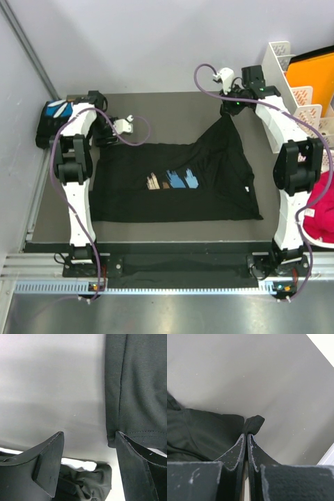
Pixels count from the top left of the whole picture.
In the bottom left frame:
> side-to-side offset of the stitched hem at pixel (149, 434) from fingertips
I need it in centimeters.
Right 6.5 cm
